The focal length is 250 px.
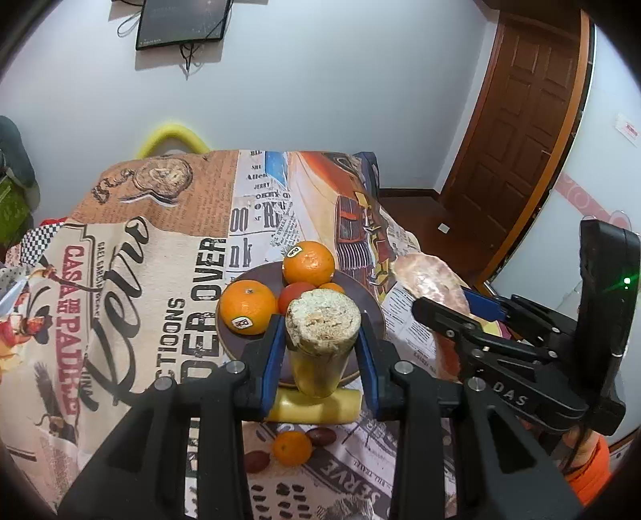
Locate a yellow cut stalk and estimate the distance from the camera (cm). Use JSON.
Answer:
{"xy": [321, 340], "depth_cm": 10.4}

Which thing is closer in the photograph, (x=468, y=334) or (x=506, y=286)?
(x=468, y=334)

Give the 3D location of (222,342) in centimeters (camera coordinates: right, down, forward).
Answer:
(-10.1, 8.6, 22.6)

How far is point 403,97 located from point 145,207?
1.624 metres

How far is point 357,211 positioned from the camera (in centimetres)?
47.3

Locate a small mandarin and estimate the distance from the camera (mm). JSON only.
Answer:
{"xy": [293, 448], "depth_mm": 158}

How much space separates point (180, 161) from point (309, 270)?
396mm

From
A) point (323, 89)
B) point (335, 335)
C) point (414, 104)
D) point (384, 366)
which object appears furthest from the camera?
point (414, 104)

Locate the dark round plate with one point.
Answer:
[373,316]

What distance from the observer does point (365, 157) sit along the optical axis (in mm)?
1361

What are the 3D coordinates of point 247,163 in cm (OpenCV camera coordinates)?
(-16.6, -21.4, 50.8)

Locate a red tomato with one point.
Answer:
[295, 294]

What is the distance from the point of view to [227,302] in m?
0.236

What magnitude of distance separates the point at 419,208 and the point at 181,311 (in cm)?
200.9

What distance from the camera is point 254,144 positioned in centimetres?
118.6

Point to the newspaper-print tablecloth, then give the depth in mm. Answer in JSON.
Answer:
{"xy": [120, 280], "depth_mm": 234}

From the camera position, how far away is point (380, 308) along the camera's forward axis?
0.300m

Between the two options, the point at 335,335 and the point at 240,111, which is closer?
the point at 335,335

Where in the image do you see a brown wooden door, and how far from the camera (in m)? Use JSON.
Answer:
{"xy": [517, 160], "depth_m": 1.297}

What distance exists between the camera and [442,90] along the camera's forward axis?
1.361m

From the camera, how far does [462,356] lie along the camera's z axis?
4.23 inches

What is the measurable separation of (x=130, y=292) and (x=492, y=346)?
36.4 cm

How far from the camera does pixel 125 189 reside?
0.332 m
